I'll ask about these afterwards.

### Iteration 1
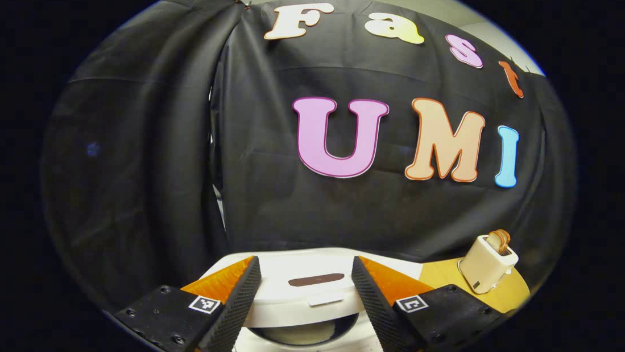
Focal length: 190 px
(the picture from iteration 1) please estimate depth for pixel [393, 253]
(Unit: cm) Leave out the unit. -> 63.3
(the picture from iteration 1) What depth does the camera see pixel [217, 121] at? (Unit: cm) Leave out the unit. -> 54.2

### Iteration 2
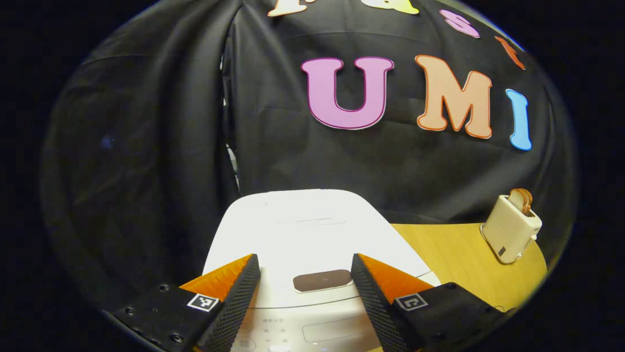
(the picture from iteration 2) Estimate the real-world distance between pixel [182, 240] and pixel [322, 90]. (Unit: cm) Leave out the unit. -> 74.1
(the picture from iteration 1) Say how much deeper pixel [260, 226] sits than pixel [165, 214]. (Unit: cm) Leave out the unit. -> 24.5
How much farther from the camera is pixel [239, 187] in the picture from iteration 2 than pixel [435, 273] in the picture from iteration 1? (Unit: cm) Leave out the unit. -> 25.1
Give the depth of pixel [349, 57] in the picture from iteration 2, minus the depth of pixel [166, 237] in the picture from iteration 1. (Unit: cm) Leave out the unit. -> 8.7
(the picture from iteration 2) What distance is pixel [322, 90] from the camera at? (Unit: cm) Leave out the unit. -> 55.9
